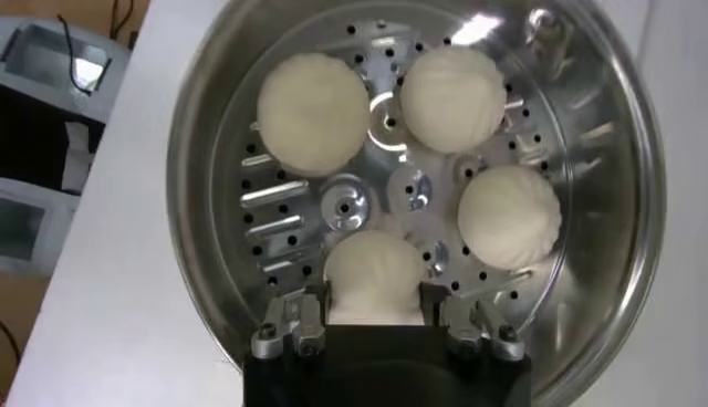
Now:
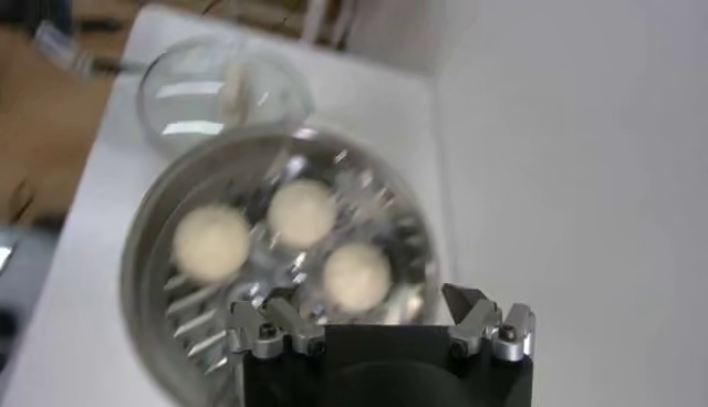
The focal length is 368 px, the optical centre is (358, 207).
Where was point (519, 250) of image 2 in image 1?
hidden
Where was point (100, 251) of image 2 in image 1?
[134, 147]
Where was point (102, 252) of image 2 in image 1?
[137, 149]
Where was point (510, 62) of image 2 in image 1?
out of view
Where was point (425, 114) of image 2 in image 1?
hidden
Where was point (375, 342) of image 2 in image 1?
on the gripper
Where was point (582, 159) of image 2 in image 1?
out of view
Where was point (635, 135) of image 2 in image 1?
out of view
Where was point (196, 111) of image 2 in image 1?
out of view
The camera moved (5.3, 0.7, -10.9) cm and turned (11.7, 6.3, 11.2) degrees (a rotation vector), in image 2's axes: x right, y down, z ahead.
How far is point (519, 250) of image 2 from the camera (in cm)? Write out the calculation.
Same point in image 1: hidden, so can't triangulate
Estimated depth ≈ 55.5 cm
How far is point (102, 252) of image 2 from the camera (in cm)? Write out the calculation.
Same point in image 1: (137, 149)
Lens distortion: small
Corrected for the turn = (137, 149) rotated by (-11.7, -6.3, -11.2) degrees = (78, 274)
Disparity in x = 78 − 102 = -24 px
Pixels from centre = 78 − 358 = -280 px
Depth = (focal length × move right − pixels from centre × move ahead) / disparity = (368 × 5.3 − (-280) × (-10.9)) / (-24) = (1950.4 − 3052) / (-24) = -1101.6 / (-24) = 45.9 cm
